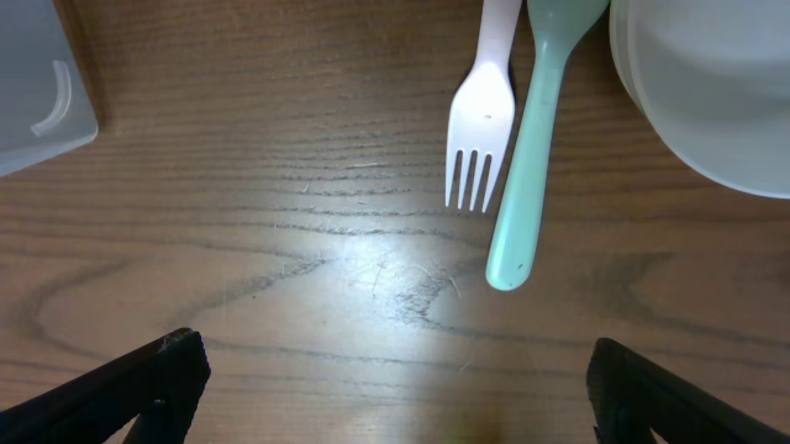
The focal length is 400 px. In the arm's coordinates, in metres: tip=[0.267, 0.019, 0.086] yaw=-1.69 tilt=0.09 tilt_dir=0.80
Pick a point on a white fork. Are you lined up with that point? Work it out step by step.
White fork: at (484, 100)
Where the gripper would land: (407, 217)
Gap right in the picture ≈ 0.029 m
Gap up in the picture ≈ 0.054 m
Picture right, in the arm's axes = (cos(yaw), sin(yaw)) = (cos(-1.69), sin(-1.69)) = (-0.119, -0.993)
Picture up, in the arm's axes = (-sin(yaw), cos(yaw)) = (0.993, -0.119)
Move = gap right × picture right + gap up × picture up = 0.029 × (-0.119, -0.993) + 0.054 × (0.993, -0.119) = (0.050, -0.035) m
New position = tip + move = (0.267, 0.019) + (0.050, -0.035) = (0.317, -0.016) m
Length of the move = √(0.050² + (-0.035)²) = 0.061 m
Lined up (within 0.02 m)? 0.061 ≥ 0.02, so no
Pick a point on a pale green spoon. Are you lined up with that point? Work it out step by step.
Pale green spoon: at (563, 19)
Where the gripper would land: (407, 217)
Gap right in the picture ≈ 0.056 m
Gap up in the picture ≈ 0.083 m
Picture right, in the arm's axes = (cos(yaw), sin(yaw)) = (cos(-1.69), sin(-1.69)) = (-0.119, -0.993)
Picture up, in the arm's axes = (-sin(yaw), cos(yaw)) = (0.993, -0.119)
Move = gap right × picture right + gap up × picture up = 0.056 × (-0.119, -0.993) + 0.083 × (0.993, -0.119) = (0.076, -0.065) m
New position = tip + move = (0.267, 0.019) + (0.076, -0.065) = (0.343, -0.046) m
Length of the move = √(0.076² + (-0.065)²) = 0.100 m
Lined up (within 0.02 m)? 0.100 ≥ 0.02, so no
